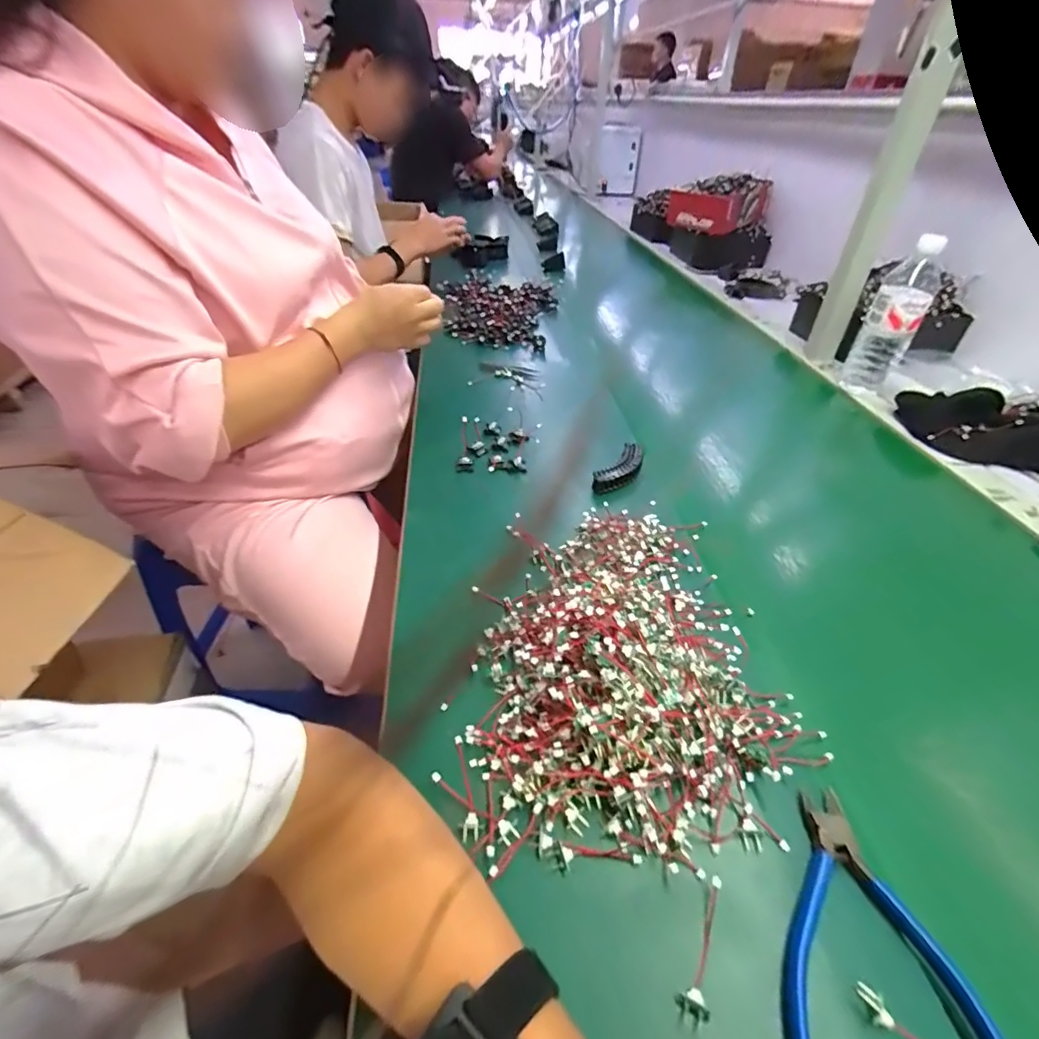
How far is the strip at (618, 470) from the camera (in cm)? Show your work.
Endpoints: (593, 494), (643, 450)
Actual span: about 7.8 cm
Span in pixels = sqrt((643 - 593)^2 + (494 - 450)^2) = 67 px
Focal length: about 510 px
Depth = focal length * actual span / span in pixels = 510 * 7.8 / 67 = 59.4 cm
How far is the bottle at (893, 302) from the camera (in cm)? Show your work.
Endpoints: (936, 233), (860, 386)
Actual span: about 26.2 cm
Span in pixels = sqrt((936 - 860)^2 + (386 - 233)^2) = 171 px
Depth = focal length * actual span / span in pixels = 510 * 26.2 / 171 = 78.1 cm
